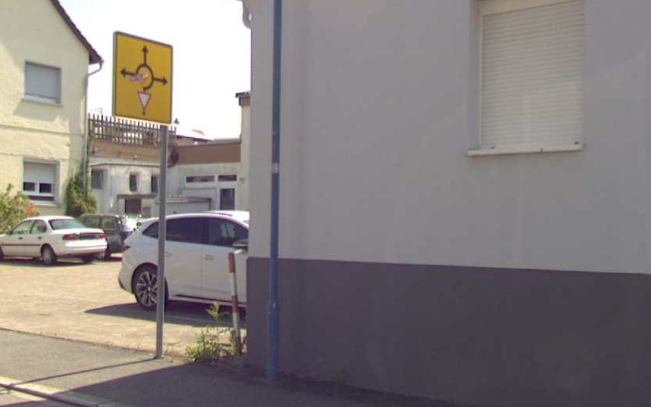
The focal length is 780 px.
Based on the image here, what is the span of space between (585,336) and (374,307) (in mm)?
1754

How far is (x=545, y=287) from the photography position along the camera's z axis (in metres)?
6.15

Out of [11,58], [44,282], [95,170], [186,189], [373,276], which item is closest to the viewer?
[373,276]

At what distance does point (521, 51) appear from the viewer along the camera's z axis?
6.56 m

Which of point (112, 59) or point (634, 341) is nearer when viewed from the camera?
point (634, 341)

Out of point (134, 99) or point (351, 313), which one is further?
point (134, 99)

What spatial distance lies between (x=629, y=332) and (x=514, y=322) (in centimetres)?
80

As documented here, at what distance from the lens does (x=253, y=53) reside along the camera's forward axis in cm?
790

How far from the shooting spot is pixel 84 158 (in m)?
28.7

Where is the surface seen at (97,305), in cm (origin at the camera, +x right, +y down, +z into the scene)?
(-397, 174, 1320)

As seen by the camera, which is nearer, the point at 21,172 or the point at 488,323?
the point at 488,323

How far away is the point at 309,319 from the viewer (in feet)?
24.2

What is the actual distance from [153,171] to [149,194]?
3.32 ft

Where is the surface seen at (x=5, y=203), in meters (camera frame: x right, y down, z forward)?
(-10.46, -0.01, 24.25)

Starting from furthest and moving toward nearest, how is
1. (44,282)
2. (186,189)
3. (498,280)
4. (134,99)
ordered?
(186,189)
(44,282)
(134,99)
(498,280)

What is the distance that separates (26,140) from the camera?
2656cm

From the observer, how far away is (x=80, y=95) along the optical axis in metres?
28.6

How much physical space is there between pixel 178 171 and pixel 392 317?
88.1 ft

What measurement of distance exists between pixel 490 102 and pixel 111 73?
3.43m

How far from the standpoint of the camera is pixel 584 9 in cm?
637

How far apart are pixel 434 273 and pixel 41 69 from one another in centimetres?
2408

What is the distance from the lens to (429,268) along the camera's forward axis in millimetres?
6728

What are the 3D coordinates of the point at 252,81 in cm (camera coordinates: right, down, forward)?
(-75, -120, 785)
